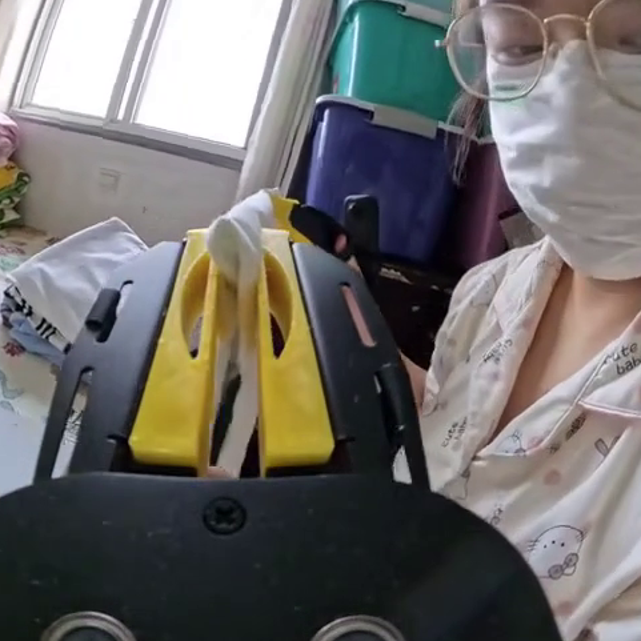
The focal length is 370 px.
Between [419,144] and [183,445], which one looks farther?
[419,144]

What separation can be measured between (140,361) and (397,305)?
1.114 meters

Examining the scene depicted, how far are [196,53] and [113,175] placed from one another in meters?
0.939

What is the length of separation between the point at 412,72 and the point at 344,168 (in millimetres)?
393

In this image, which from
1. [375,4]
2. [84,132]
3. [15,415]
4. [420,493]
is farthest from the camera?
[84,132]

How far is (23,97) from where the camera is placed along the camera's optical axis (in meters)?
1.744

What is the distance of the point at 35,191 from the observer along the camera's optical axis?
1718mm

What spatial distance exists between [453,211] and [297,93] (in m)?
0.888

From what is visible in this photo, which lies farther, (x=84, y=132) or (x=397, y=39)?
(x=84, y=132)

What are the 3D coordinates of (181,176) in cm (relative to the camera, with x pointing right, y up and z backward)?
(-73.2, 75.7, -179.9)

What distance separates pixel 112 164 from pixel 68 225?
1.552 feet

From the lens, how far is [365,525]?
0.185ft

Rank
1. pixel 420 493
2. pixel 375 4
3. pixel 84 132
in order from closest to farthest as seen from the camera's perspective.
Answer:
pixel 420 493
pixel 375 4
pixel 84 132

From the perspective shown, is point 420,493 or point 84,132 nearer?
point 420,493

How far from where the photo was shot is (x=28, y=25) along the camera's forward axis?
1.459 m

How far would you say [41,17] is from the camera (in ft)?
5.000

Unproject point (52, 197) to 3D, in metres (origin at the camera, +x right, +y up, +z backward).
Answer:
(-1.579, 0.667, -1.750)

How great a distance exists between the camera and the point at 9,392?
0.665m

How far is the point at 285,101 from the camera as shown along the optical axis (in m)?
1.483

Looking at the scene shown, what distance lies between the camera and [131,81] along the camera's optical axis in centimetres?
180.4

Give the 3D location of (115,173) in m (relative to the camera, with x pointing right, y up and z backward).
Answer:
(-1.134, 0.787, -1.752)

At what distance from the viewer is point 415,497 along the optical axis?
6.1 centimetres

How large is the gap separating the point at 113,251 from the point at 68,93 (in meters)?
1.950
